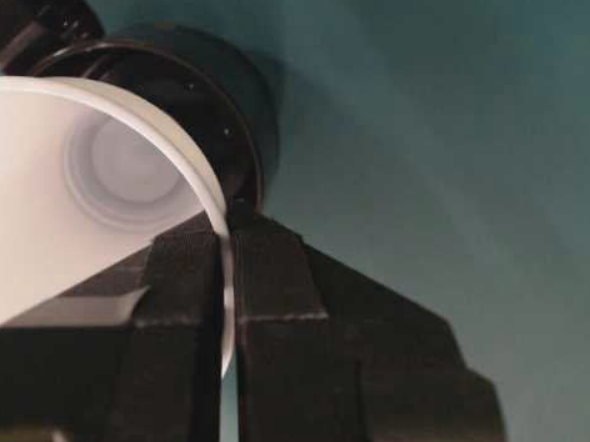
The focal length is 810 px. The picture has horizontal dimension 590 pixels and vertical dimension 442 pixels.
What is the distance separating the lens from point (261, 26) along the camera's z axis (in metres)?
0.257

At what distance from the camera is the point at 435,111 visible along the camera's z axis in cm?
26.2

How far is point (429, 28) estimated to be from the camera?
25.3cm

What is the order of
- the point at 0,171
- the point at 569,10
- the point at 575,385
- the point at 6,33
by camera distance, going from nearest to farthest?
the point at 0,171 → the point at 6,33 → the point at 569,10 → the point at 575,385

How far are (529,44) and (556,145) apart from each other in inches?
1.33

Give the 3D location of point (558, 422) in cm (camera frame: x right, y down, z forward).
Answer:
(9.4, 7.2, 29.7)

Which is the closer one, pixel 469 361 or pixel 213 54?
pixel 213 54

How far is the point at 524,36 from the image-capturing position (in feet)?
0.828

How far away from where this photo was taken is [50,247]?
18.2 centimetres

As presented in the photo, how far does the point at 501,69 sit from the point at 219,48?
0.089 metres

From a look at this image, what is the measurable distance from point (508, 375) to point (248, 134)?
143 mm

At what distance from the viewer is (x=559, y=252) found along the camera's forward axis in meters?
0.275

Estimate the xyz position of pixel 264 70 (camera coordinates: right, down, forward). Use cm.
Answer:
(-1.0, -4.9, 26.1)

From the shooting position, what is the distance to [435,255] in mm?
278

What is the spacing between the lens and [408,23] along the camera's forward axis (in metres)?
0.253

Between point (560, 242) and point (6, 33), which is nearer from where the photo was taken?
point (6, 33)

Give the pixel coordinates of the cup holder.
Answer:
[229,108]

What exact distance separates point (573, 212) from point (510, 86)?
4.7cm
